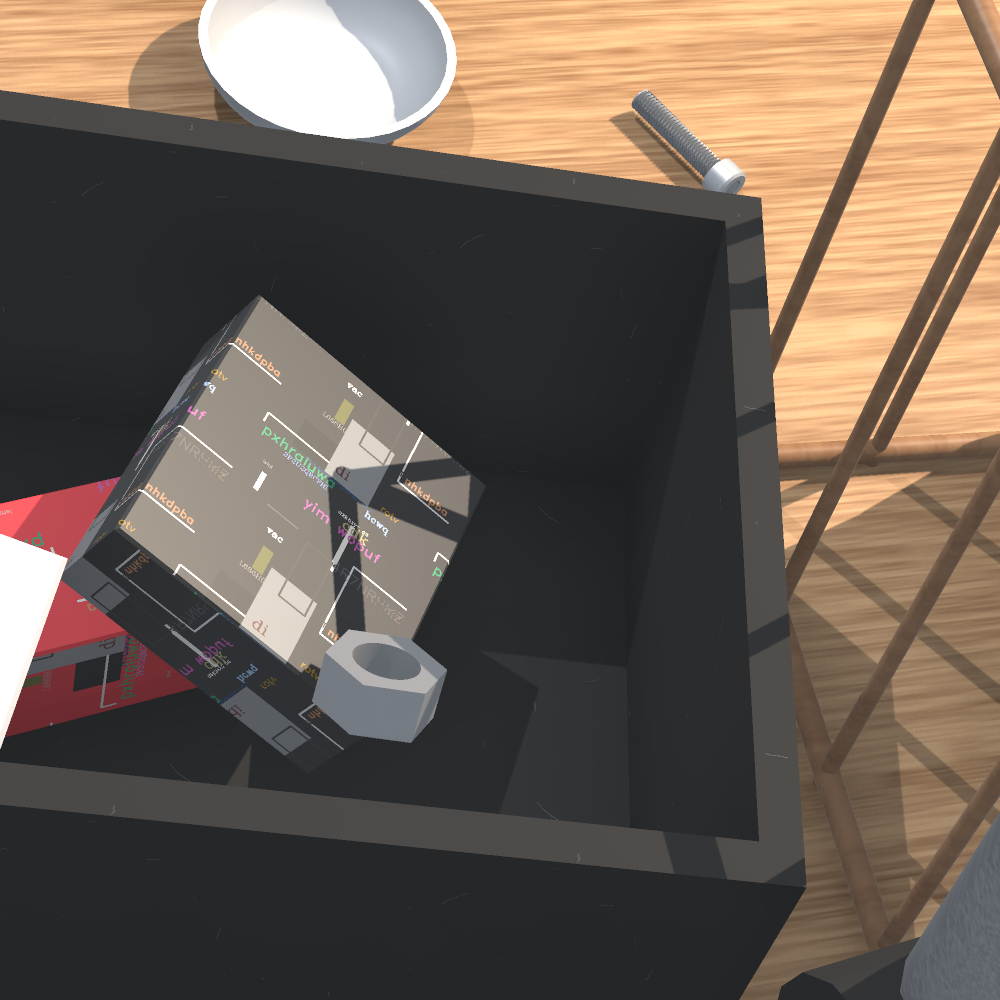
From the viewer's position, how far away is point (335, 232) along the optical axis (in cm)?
67.1

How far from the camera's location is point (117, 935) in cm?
57.5

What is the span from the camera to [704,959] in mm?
582

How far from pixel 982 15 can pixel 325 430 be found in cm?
19.1

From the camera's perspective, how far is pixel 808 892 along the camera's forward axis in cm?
69.4

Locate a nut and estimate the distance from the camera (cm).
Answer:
(379, 686), 59.5 cm

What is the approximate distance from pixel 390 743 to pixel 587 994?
11.9 cm

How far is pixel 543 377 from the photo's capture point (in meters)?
0.717

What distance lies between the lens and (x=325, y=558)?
63.6 centimetres

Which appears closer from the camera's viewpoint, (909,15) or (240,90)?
(909,15)

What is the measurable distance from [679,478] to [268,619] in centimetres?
12.6

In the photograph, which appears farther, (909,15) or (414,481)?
(414,481)

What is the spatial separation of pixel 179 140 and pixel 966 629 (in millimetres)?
272

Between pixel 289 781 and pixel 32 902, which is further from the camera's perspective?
pixel 289 781

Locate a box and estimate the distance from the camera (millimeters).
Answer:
(273, 527), 630 millimeters

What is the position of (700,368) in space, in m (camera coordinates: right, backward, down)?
(0.052, -0.674, -0.034)

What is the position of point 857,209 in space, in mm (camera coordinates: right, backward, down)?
(117, -849, -95)

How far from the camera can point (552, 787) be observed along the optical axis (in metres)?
0.694

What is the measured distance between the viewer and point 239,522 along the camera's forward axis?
0.624 meters
